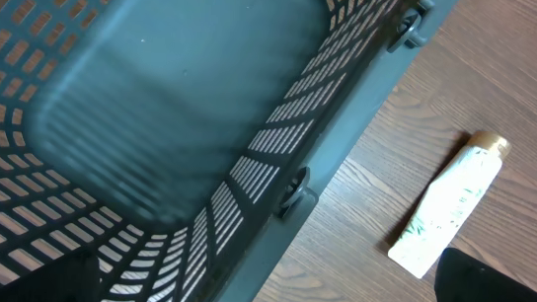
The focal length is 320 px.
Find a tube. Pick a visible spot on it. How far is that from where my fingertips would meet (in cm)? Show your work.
Where the fingertips would meet: at (260, 265), depth ~ 9.5 cm
Tube: at (449, 205), depth ~ 42.6 cm
Forward = object depth - fingertip depth = 42.6 - 9.5 = 33.1 cm
Right of the fingertips ~ 25.0 cm
Down from the fingertips ~ 3.8 cm
Total distance = sqrt(forward**2 + right**2 + down**2) = sqrt(33.1**2 + 25.0**2 + 3.8**2) = 41.7 cm
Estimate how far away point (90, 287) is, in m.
0.09
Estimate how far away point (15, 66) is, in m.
0.35
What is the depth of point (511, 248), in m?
0.47
